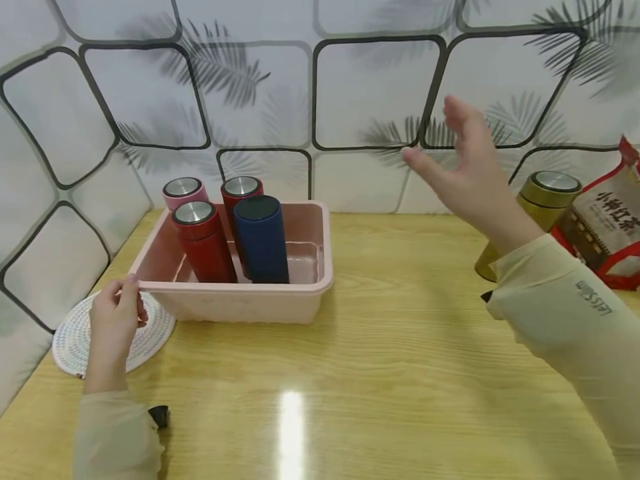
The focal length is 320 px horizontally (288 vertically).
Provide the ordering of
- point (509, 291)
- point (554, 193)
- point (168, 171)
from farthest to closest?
point (168, 171)
point (554, 193)
point (509, 291)

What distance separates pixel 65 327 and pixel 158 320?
0.16 meters

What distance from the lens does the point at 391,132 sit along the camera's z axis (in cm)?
59.3

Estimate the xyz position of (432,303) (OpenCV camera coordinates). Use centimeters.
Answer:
(19.2, 12.2, 57.9)

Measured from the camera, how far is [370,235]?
0.70 m

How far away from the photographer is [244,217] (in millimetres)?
417

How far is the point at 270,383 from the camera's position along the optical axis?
45.8cm

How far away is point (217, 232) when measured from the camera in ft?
1.46

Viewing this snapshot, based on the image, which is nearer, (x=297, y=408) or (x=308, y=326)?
(x=297, y=408)

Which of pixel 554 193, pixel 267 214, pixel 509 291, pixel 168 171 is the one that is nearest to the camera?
pixel 509 291

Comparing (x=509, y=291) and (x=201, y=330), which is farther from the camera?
(x=201, y=330)

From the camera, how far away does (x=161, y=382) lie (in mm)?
450

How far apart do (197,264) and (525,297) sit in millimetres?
393

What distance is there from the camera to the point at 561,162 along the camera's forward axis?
0.65m

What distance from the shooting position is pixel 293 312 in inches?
18.65

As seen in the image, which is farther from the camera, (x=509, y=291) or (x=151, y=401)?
(x=151, y=401)

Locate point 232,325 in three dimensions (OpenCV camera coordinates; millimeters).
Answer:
(-147, 160, 526)

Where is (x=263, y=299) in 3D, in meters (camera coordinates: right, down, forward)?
(-0.081, 0.094, 0.450)

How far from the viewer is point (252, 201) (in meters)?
0.43

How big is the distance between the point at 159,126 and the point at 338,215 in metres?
0.43

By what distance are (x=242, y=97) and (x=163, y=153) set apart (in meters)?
0.22

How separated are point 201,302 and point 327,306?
0.22 meters

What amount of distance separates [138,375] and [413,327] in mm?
437
